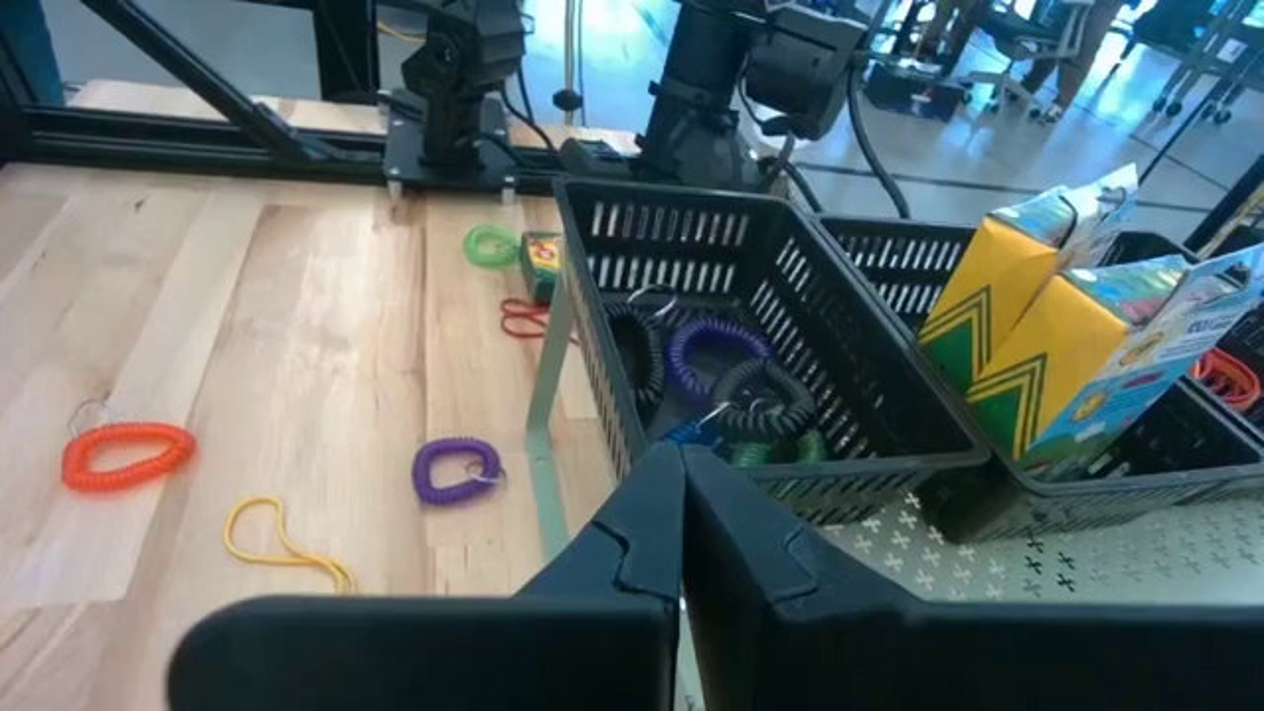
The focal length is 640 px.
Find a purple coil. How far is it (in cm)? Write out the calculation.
Pixel: (455, 445)
Opposite edges: (413, 480), (499, 458)
Size in the image = √((499 - 413)² + (480 - 458)²) = 89 px
Real size ≈ 5.2 cm
Depth = focal length · real size / size in the image = 640 · 5.2 / 89 = 37.4 cm
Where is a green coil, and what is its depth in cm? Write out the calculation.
Pixel: (488, 239)
Opposite edges: (465, 246), (518, 246)
Size in the image = 518 - 465 = 53 px
Real size ≈ 4.8 cm
Depth = focal length · real size / size in the image = 640 · 4.8 / 53 = 58.0 cm
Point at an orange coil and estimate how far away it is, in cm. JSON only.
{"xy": [125, 433], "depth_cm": 36.3}
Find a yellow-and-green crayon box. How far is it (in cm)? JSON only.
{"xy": [1120, 322], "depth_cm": 17.1}
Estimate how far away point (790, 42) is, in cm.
42.1
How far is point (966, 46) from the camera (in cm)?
401.5
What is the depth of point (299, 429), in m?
0.39
